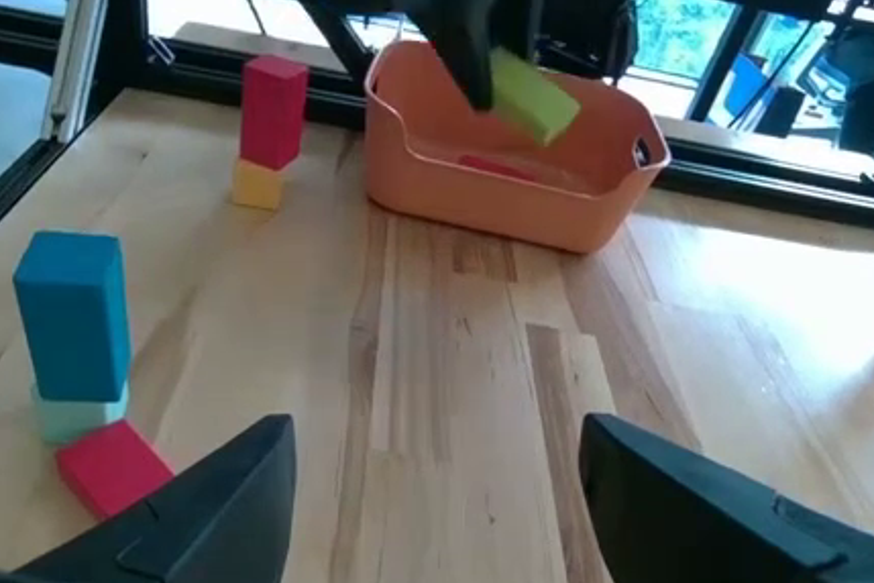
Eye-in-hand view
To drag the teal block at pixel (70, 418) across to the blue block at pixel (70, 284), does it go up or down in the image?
up
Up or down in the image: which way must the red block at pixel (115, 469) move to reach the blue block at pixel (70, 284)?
up
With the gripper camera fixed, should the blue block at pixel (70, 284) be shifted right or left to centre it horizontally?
right
